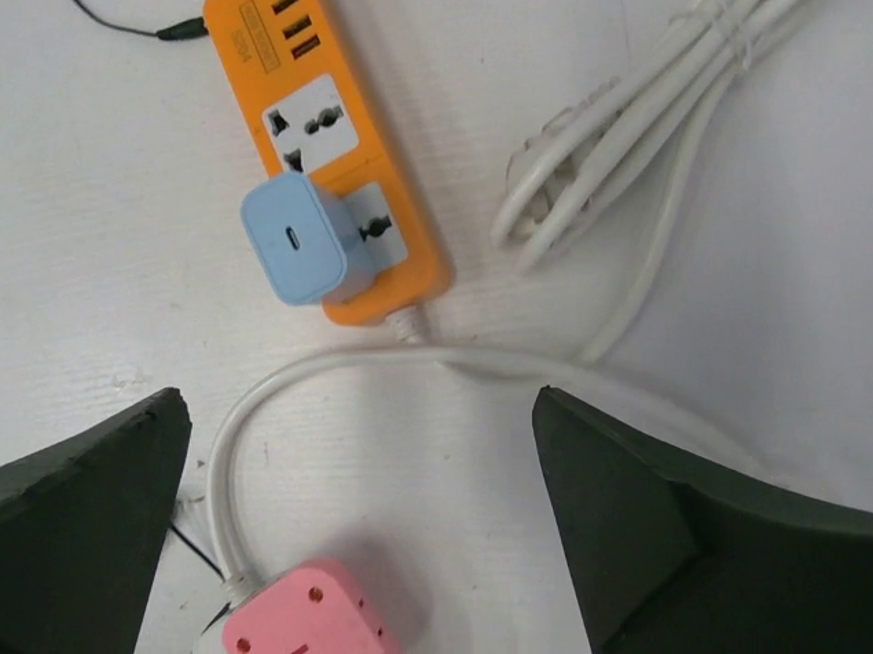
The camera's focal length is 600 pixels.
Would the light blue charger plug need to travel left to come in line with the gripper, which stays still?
no
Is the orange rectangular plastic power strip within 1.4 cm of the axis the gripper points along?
no
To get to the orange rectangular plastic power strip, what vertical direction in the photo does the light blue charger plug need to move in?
up
